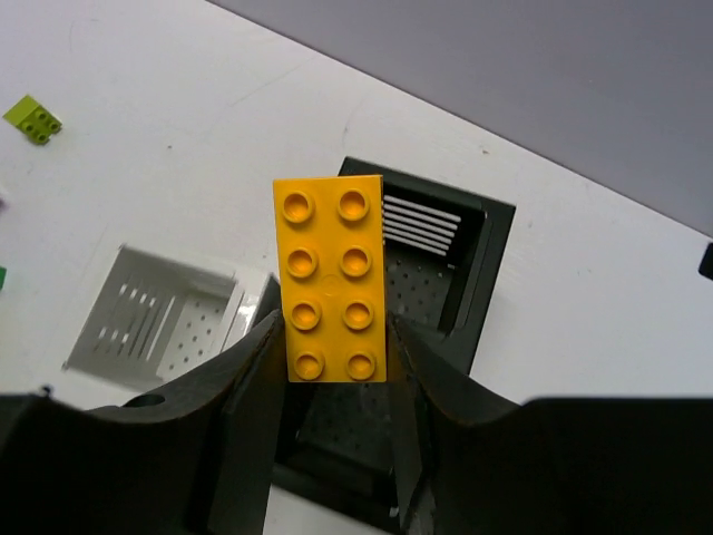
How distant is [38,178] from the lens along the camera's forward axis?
0.424 metres

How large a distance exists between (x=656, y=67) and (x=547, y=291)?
17.7 cm

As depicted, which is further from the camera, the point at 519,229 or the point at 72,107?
the point at 72,107

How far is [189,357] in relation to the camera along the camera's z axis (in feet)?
1.125

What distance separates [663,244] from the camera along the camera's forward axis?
0.379 m

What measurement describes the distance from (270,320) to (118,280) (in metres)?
0.173

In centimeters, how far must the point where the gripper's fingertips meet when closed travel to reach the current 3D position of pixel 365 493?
14.2

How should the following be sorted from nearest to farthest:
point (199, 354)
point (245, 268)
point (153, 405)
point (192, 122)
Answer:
point (153, 405) < point (245, 268) < point (199, 354) < point (192, 122)

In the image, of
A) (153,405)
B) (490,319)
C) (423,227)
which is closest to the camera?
(153,405)

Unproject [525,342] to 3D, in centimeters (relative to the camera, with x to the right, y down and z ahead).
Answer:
(13.9, 5.7, 35.9)

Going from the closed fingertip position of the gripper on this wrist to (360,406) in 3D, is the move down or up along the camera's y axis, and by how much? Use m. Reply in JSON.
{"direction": "down", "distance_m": 0.083}

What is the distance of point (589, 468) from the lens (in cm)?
3.1

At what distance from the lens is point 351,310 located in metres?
0.131

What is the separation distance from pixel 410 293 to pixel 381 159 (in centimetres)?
14.3

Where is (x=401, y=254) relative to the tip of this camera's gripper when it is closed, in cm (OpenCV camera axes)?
(4.2, -3.2, 20.3)

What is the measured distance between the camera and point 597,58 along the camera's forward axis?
0.975ft

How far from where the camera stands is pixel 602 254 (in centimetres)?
37.9

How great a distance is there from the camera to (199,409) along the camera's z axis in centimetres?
6.7

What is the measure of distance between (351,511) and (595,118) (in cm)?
33.2

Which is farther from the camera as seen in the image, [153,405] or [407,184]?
[407,184]

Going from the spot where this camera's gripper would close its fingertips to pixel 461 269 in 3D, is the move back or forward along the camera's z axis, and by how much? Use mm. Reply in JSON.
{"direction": "forward", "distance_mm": 141}

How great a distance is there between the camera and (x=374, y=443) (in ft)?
1.042

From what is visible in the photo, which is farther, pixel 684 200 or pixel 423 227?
pixel 684 200

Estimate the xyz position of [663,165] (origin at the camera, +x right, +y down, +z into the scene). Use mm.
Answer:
(244, -86, 343)

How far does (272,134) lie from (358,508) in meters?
0.339

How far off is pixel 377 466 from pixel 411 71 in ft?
1.129

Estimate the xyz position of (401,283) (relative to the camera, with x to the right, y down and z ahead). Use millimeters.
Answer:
(36, 8, 348)
